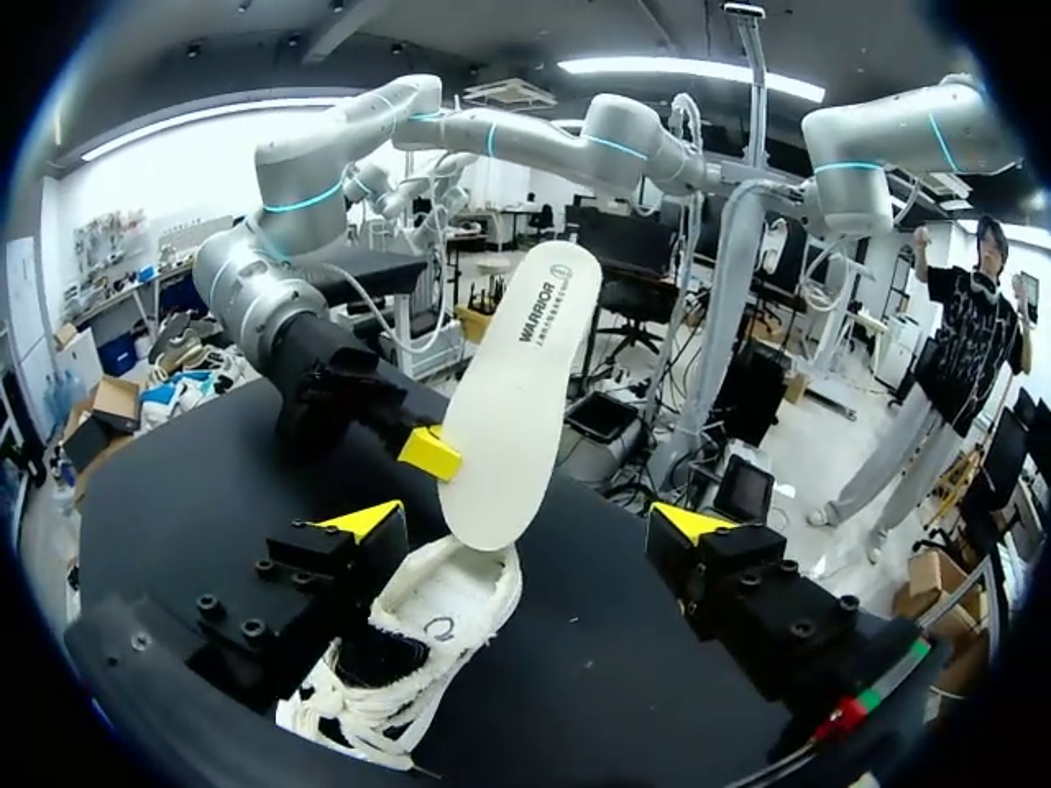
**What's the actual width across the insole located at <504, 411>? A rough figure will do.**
Approx. 3 inches.

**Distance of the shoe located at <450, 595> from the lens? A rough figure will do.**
Approx. 10 inches.

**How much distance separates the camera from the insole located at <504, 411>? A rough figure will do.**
Approx. 9 inches.

